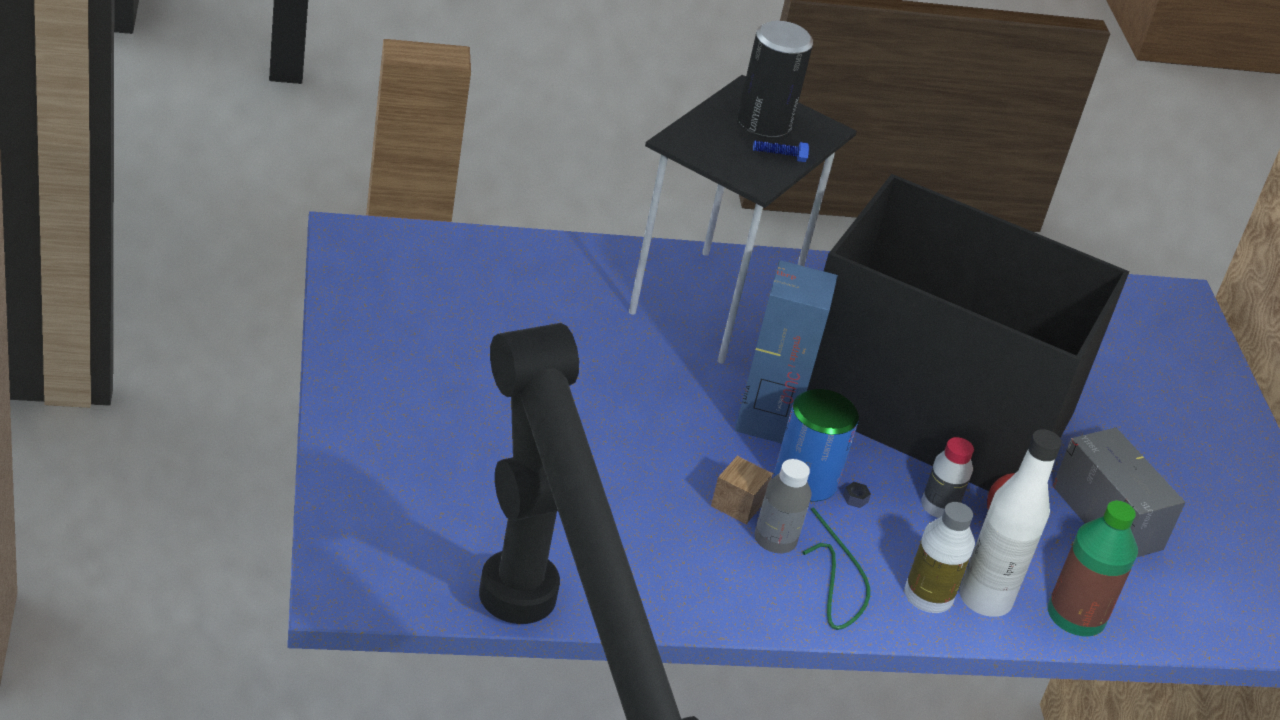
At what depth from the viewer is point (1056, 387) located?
7.403 feet

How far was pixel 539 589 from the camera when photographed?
2.09 m

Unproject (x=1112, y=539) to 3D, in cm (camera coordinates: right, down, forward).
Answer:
(49.1, 18.7, 214.4)

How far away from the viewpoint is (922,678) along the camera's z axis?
335.1 cm

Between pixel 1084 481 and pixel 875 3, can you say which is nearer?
pixel 1084 481

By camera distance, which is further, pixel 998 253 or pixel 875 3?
pixel 875 3

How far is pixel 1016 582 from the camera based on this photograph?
218.9cm

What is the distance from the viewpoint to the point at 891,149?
423.2 centimetres

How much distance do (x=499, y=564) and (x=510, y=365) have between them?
260mm

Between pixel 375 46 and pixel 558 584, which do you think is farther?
pixel 375 46

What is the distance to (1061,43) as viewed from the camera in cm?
410.3

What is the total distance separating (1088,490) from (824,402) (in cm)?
32.9

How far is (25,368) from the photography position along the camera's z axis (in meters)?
3.46

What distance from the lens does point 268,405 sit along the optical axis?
3.60 meters

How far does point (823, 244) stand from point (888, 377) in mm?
1914

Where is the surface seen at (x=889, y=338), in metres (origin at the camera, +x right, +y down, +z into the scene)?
(0.281, -0.024, 2.324)

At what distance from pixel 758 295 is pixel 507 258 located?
31.8 centimetres
